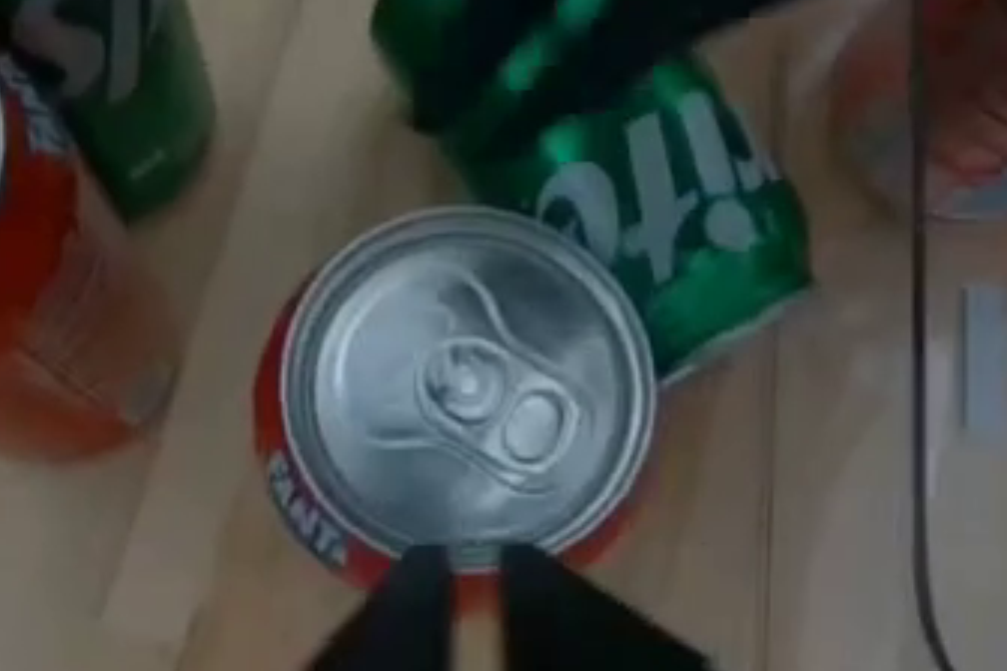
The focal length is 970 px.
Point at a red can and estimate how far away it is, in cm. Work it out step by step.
Position in the image: (463, 414)
Edges: (256, 408), (653, 373)
Apparent size = sqrt((653 - 256)^2 + (408 - 373)^2) = 399 px
Actual size: about 5.8 cm
Depth = focal length * actual size / apparent size = 970 * 5.8 / 399 = 14.1 cm
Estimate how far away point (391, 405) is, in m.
0.140
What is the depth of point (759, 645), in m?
0.252
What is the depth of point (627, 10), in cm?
13.9
